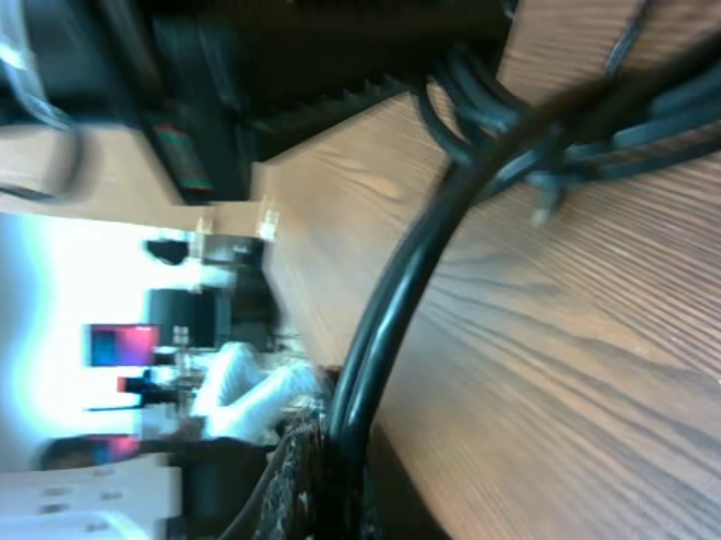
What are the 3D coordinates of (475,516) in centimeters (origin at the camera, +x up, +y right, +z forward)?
(-14.9, 6.9, 29.3)

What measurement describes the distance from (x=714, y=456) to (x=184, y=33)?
213 mm

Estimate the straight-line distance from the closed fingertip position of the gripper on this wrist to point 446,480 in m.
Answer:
0.259

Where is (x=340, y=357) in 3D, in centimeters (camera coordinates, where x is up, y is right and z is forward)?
(-9.3, -2.2, 51.7)

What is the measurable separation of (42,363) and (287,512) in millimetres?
4204

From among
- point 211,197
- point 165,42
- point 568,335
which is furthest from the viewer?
point 568,335

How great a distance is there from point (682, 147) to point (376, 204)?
291 mm

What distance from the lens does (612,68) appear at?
22.1 centimetres

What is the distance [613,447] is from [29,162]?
0.803 m

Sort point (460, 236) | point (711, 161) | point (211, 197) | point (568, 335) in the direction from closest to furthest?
point (211, 197), point (711, 161), point (568, 335), point (460, 236)

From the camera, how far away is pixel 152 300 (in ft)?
11.203

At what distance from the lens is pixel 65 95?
12.0 cm

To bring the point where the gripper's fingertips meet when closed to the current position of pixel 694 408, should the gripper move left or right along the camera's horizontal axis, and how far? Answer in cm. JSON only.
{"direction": "right", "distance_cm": 12.5}

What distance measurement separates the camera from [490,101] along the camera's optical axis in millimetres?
128

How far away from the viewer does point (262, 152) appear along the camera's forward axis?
0.139 meters

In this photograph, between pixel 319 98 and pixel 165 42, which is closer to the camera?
pixel 165 42

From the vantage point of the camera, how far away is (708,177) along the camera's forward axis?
18.0 centimetres

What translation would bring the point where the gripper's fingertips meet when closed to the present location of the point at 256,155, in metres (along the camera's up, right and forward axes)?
(0.068, -0.029, 0.046)

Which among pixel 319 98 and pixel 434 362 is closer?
pixel 319 98

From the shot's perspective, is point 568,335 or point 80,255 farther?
point 80,255

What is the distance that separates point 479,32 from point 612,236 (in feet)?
0.416

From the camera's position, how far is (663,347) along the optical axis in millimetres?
193

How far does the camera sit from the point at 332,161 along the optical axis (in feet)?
1.909

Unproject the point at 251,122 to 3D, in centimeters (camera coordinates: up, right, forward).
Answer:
(3.9, -2.9, 12.8)

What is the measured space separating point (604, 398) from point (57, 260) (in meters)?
3.952

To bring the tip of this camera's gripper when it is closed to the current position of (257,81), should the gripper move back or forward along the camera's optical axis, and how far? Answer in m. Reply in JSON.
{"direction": "forward", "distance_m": 0.019}

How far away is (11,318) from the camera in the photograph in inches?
134.03
